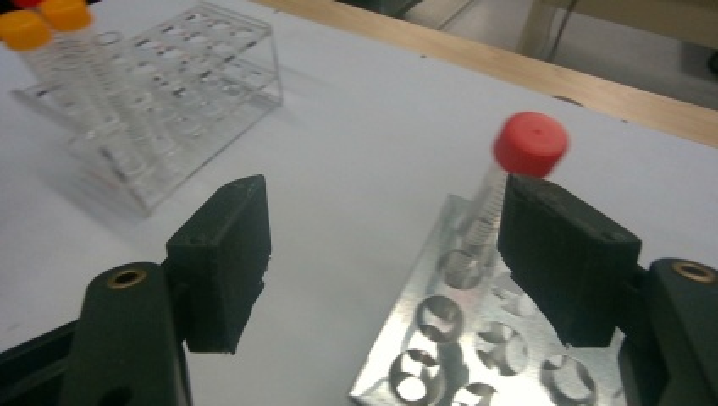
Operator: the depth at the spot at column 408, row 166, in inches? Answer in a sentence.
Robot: In this image, the depth of the spot at column 408, row 166 is roughly 11.4 inches.
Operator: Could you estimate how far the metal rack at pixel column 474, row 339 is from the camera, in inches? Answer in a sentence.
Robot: Seen from the camera, the metal rack at pixel column 474, row 339 lies at a depth of 5.2 inches.
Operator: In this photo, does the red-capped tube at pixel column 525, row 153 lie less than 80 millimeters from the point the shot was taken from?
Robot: no
